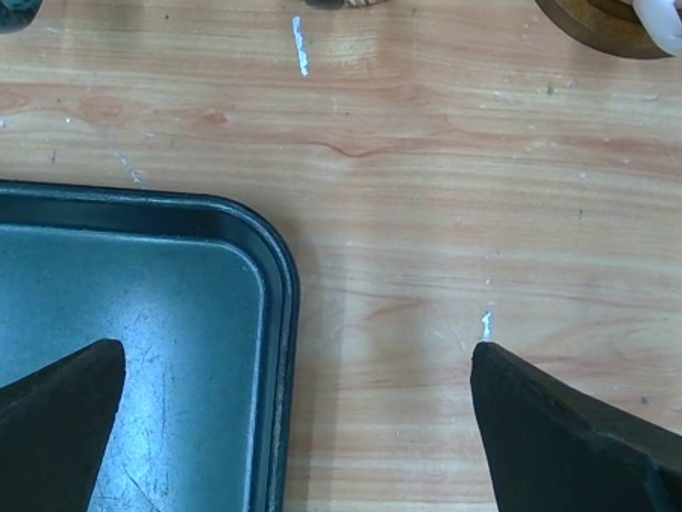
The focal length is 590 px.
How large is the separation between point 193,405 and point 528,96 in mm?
191

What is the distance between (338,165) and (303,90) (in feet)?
0.118

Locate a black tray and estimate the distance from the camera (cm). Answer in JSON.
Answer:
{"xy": [21, 302], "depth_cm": 24.2}

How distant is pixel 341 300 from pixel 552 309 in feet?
0.287

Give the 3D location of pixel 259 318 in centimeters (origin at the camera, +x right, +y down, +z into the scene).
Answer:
(-3.4, 2.6, 24.4)

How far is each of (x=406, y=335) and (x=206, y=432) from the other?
0.092m

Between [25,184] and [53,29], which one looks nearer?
[25,184]

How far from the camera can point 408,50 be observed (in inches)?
10.04

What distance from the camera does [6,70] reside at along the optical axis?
0.825 ft

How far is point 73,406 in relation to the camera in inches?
4.63

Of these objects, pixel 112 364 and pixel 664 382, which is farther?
pixel 664 382

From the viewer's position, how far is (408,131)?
0.252 metres

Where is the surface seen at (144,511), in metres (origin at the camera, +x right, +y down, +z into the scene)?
(-0.081, 0.105, 0.235)

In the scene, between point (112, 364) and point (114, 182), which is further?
point (114, 182)

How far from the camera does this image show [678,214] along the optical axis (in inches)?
9.89

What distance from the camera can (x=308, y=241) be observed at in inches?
9.75

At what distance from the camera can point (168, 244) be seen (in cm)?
24.5

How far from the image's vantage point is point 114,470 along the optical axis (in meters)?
0.236
